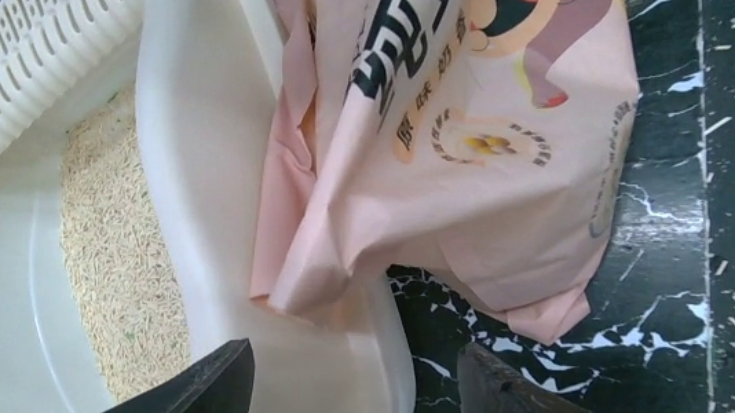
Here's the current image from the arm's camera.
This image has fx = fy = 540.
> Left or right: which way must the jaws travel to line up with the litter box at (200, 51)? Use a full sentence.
To center on the litter box, the arm must translate left.
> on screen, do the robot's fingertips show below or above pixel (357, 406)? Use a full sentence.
In the photo, the robot's fingertips are above pixel (357, 406).
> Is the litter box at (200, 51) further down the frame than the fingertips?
No.
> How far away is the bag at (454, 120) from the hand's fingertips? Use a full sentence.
The bag sits 0.084 meters from the gripper's fingertips.
